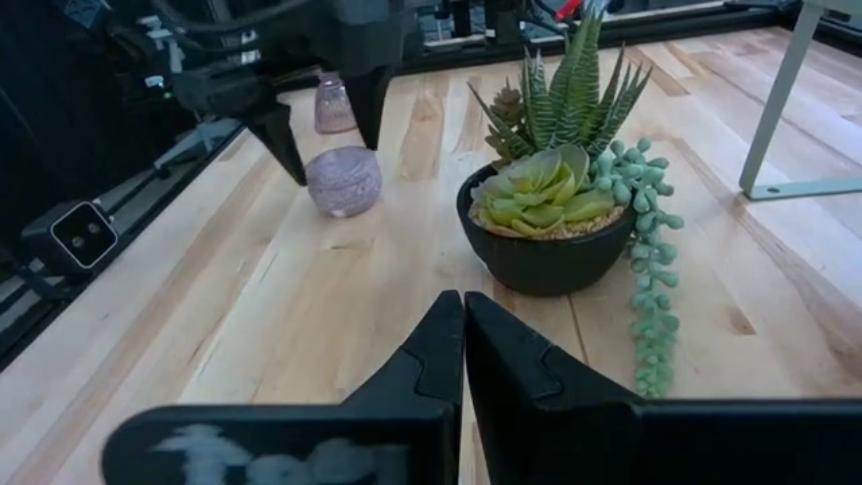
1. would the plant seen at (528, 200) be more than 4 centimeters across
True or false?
True
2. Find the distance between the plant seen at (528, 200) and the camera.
22.1 centimeters
